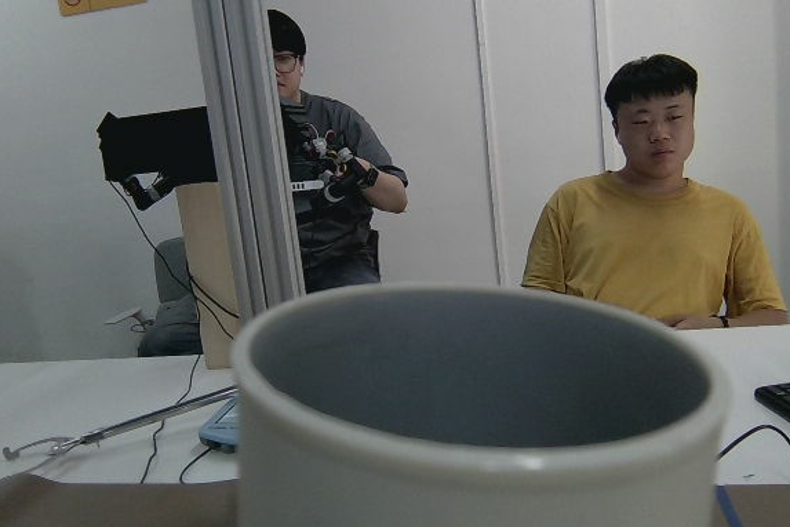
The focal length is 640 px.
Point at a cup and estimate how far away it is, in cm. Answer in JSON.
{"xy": [436, 424], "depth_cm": 15.1}
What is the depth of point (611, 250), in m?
1.47
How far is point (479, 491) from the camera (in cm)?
8.0
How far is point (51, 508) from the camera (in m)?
0.69
